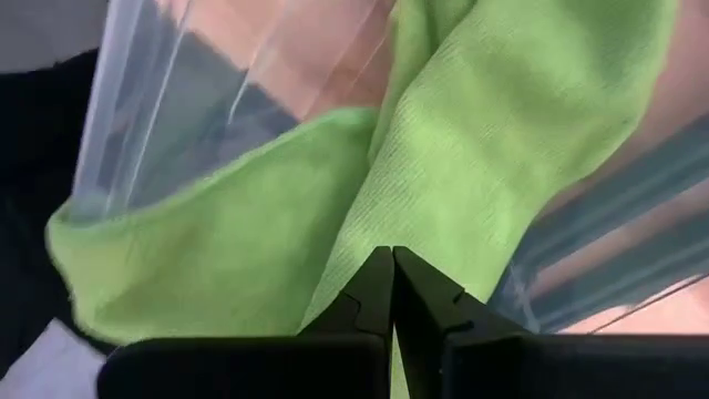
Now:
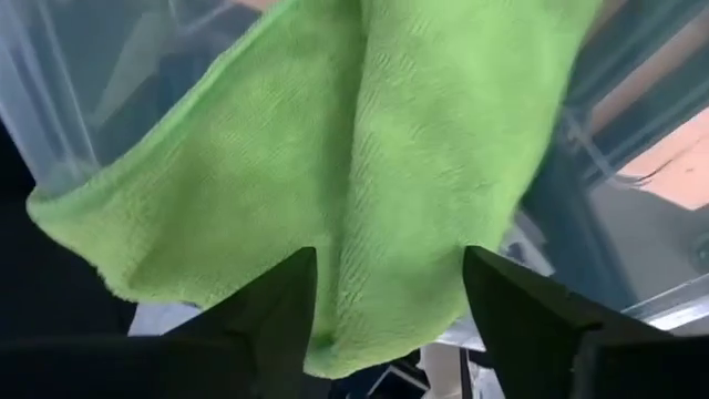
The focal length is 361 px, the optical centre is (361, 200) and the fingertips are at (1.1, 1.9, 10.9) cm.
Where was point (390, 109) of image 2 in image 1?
[369, 232]
